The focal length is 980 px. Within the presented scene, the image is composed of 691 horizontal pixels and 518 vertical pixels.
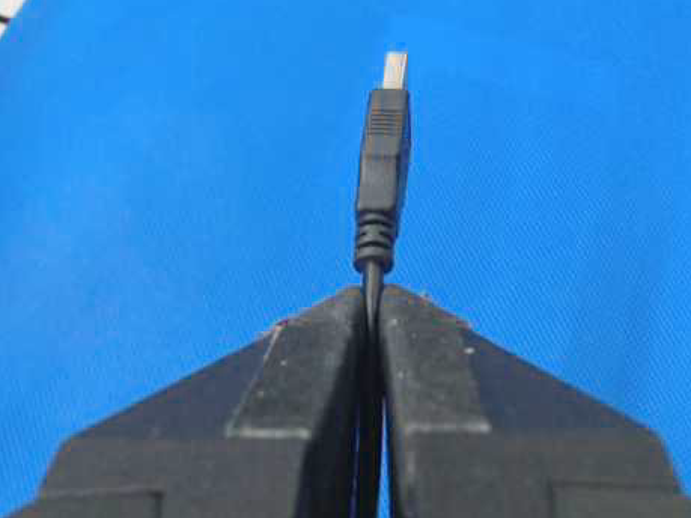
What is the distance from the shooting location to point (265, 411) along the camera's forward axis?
89 mm

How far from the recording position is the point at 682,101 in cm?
27.6

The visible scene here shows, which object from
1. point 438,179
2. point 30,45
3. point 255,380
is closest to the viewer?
point 255,380

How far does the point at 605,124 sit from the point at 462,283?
0.216 feet

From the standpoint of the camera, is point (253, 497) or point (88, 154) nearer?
point (253, 497)

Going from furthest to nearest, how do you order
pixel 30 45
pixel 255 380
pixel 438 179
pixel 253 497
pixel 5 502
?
pixel 30 45
pixel 438 179
pixel 5 502
pixel 255 380
pixel 253 497

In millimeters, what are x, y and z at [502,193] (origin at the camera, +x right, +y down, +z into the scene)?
(42, -18, 263)

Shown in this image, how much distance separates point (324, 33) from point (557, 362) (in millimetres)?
122

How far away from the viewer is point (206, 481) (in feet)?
0.242

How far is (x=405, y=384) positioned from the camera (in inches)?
3.80

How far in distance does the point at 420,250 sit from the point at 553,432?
176mm

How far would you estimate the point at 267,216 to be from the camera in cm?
26.3

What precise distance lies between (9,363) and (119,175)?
60 mm

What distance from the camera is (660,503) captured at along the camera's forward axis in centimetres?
7.0

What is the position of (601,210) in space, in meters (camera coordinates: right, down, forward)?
(0.068, -0.013, 0.260)

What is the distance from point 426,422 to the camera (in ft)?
0.279

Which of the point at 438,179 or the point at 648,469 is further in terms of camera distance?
the point at 438,179

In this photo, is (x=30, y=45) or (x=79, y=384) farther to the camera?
(x=30, y=45)

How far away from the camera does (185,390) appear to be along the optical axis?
9.5 cm

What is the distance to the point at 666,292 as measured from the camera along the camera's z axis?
9.74 inches

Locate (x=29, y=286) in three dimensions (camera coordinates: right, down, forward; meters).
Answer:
(-0.082, 0.007, 0.255)

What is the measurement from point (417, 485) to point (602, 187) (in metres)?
0.203

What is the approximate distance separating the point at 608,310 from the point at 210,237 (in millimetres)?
105
